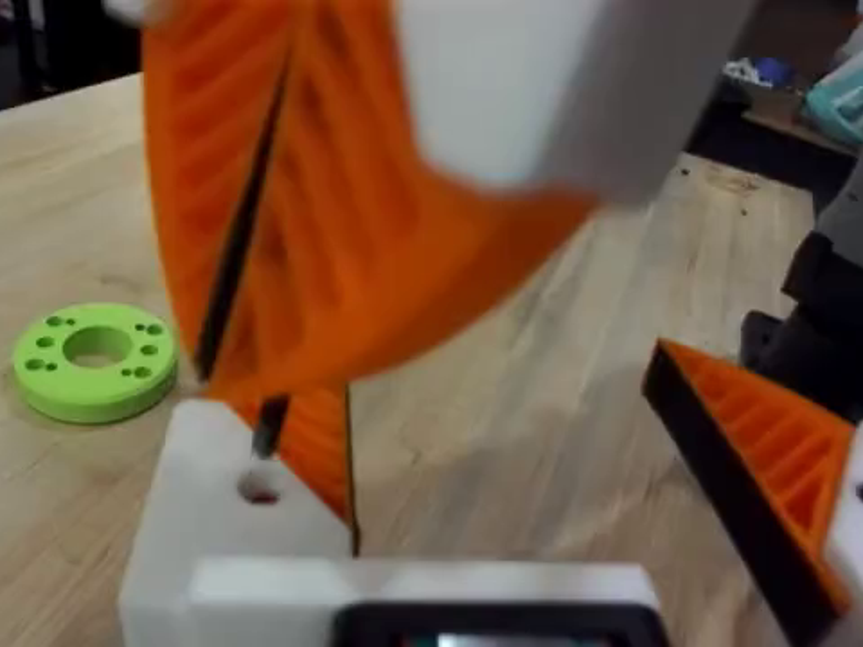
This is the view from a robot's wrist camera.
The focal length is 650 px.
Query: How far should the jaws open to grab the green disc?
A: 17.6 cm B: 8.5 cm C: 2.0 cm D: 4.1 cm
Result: B
